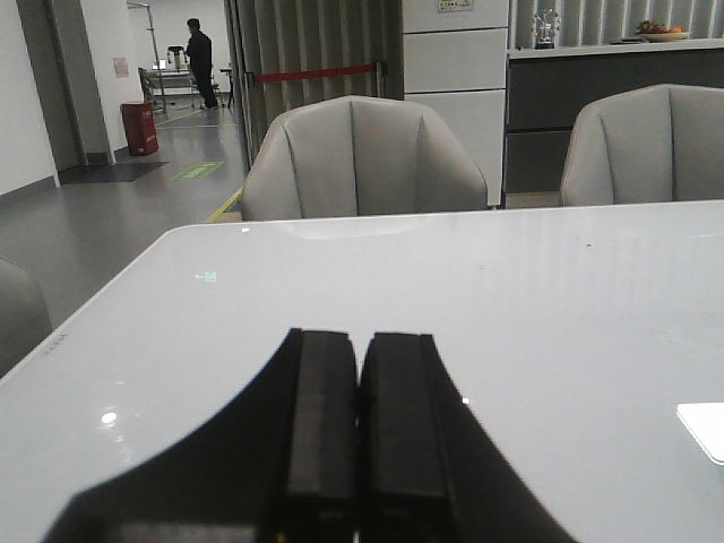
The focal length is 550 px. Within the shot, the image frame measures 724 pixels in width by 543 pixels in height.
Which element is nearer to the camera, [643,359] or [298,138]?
[643,359]

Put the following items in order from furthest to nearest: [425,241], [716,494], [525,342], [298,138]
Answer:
1. [298,138]
2. [425,241]
3. [525,342]
4. [716,494]

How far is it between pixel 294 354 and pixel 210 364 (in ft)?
1.42

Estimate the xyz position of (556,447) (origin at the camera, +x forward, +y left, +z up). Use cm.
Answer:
(38.1, -13.2, -13.7)

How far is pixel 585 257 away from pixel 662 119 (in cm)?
54.2

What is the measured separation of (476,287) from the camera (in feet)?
2.08

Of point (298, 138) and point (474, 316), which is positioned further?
point (298, 138)

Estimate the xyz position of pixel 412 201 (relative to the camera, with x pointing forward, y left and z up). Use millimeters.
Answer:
(1171, -104, 94)

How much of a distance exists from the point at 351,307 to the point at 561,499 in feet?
1.02

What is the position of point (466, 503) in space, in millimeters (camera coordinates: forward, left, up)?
(71, -13, -33)

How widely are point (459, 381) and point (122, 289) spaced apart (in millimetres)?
438

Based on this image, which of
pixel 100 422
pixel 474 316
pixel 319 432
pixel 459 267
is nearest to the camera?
pixel 319 432

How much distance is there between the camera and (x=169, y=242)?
2.795 feet

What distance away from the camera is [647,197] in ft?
3.51

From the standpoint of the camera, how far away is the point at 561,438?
15.32 inches

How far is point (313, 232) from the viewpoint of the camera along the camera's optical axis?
0.86 m

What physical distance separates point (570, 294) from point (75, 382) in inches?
19.54

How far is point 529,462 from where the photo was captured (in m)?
0.37

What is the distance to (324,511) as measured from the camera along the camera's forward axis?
72 mm

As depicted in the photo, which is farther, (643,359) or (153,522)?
(643,359)

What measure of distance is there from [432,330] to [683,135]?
810 mm

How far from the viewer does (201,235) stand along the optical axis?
2.887 ft

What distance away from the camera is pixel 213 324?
586 mm
